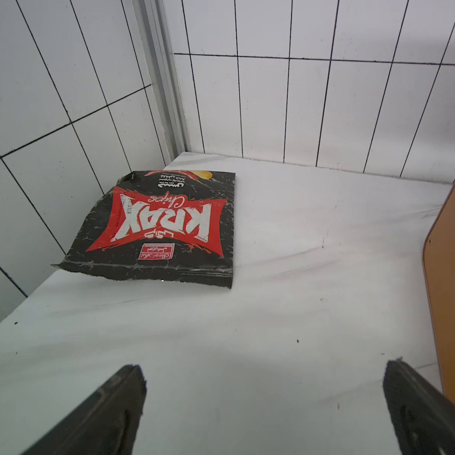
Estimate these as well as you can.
Question: Find: distance between gripper tips and the chip bag at [156, 232]. Answer in inches. Digits only.
Answer: 9.1

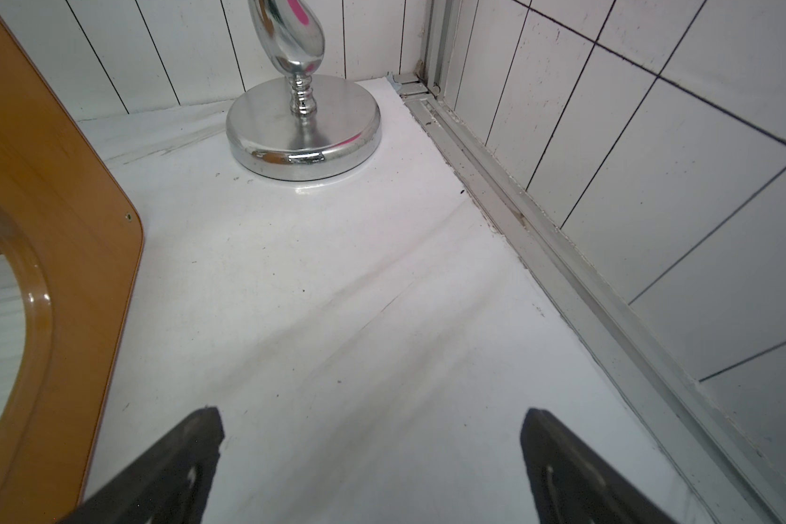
Question: Find: distance between gripper tips and the chrome cup stand at [304, 130]. Answer in inches. Digits only.
Answer: 10.0

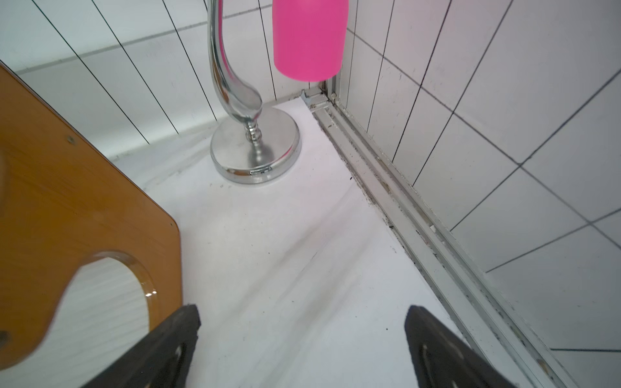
Question: Find: distance between gripper tips and the stand at [256, 151]. Answer in inches. Digits only.
Answer: 10.9

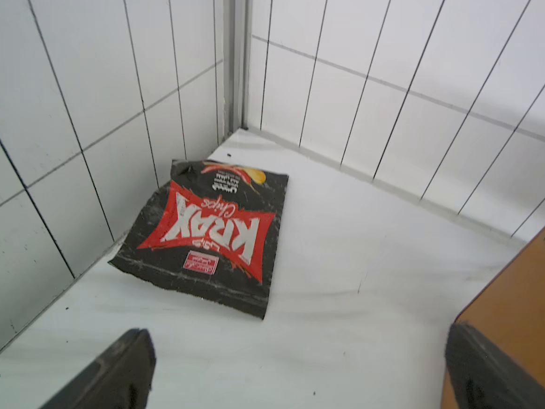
Question: Find: distance between gripper tips and the bag at [209, 233]. Answer in inches. Digits only.
Answer: 10.3

